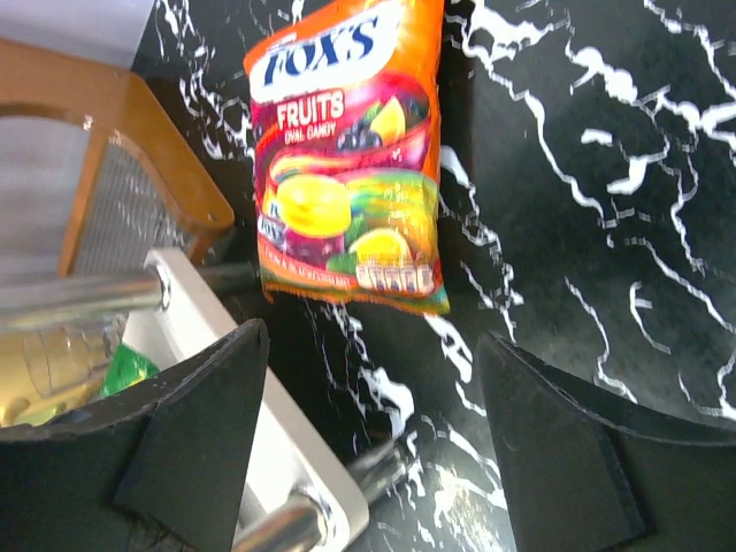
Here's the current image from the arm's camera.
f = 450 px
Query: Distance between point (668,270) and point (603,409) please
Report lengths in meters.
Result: My estimate is 0.113 m.
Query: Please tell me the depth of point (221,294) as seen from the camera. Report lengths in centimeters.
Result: I'd estimate 29.7 cm.
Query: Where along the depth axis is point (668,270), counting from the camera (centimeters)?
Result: It's about 16.6 cm away.
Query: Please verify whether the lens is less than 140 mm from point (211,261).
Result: no
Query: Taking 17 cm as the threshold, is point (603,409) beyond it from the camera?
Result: no
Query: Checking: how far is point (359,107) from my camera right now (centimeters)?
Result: Its depth is about 20.1 cm.
